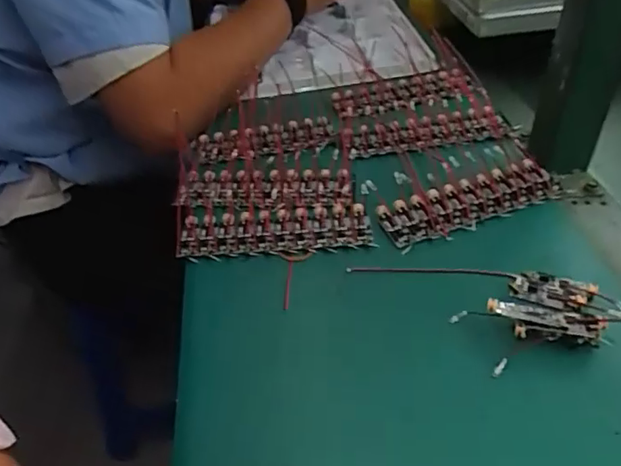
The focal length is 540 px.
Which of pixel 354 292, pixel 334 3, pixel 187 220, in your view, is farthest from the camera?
pixel 334 3

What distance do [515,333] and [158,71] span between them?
39.6cm

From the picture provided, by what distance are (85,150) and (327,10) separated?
0.409 m

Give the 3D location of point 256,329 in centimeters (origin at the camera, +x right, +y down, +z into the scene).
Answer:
(-4.2, 7.5, 41.7)

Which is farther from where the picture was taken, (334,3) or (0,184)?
(334,3)

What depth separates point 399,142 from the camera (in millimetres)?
533

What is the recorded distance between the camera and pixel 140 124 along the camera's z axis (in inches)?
22.11

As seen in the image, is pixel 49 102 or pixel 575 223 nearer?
pixel 575 223

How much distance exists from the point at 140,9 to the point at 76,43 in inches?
2.79

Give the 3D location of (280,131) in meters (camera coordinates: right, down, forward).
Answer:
(-0.032, -0.106, 0.562)

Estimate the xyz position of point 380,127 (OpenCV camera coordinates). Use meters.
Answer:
(0.069, -0.104, 0.541)

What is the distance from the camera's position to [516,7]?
2.116 feet

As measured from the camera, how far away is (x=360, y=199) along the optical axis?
46.2 cm

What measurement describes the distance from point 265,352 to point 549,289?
0.682 feet

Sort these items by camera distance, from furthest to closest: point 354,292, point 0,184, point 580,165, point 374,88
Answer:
1. point 0,184
2. point 374,88
3. point 580,165
4. point 354,292

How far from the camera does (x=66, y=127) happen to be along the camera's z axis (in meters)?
0.658

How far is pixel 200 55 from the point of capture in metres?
0.582

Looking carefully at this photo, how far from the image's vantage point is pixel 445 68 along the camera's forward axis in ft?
2.115

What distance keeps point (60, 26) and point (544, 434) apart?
0.524 m

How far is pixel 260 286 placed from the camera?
0.419 m

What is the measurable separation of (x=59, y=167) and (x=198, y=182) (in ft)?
0.920

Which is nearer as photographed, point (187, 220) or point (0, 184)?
point (187, 220)

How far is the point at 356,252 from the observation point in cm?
42.2
